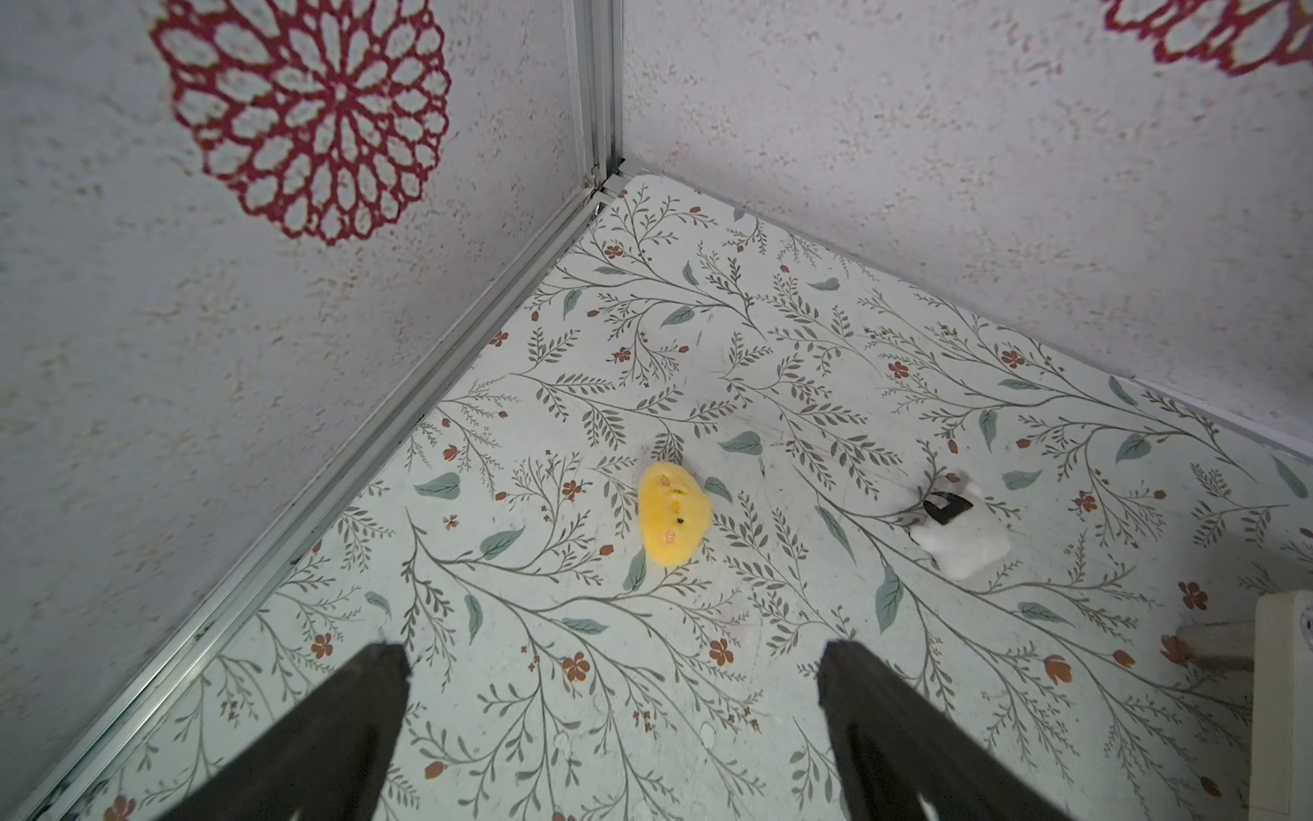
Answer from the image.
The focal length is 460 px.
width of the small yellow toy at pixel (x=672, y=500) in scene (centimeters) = 5
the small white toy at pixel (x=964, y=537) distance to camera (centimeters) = 29
